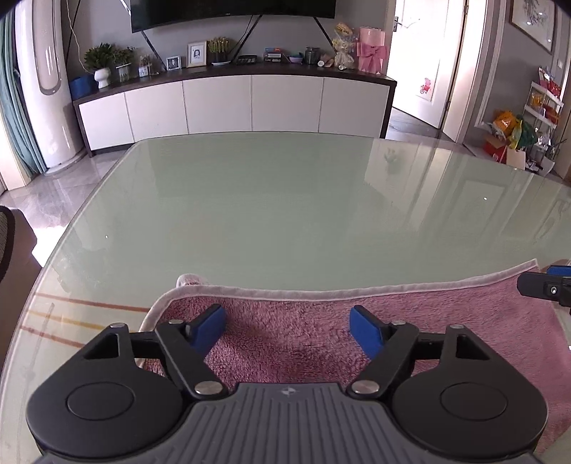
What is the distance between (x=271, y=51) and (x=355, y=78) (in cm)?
54.5

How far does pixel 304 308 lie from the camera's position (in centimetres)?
16.8

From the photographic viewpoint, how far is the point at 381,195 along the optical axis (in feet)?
0.93

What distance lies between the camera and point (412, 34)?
1611mm

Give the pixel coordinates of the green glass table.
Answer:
(285, 199)

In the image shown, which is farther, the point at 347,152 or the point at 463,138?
the point at 463,138

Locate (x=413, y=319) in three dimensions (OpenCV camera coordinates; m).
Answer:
(0.086, 0.050, 0.164)

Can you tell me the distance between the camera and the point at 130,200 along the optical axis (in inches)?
10.30

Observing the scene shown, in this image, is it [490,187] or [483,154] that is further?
[483,154]

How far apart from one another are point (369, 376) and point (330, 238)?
0.17 m

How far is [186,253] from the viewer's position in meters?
0.21

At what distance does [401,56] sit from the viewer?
182.9 centimetres

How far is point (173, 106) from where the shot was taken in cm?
122.6

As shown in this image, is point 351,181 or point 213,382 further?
point 351,181

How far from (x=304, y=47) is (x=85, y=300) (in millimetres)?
1692

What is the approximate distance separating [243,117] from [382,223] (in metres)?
1.31

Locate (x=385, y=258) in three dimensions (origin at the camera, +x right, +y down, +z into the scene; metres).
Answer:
(0.083, 0.011, 0.217)

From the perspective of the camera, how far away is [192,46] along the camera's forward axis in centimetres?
120.4
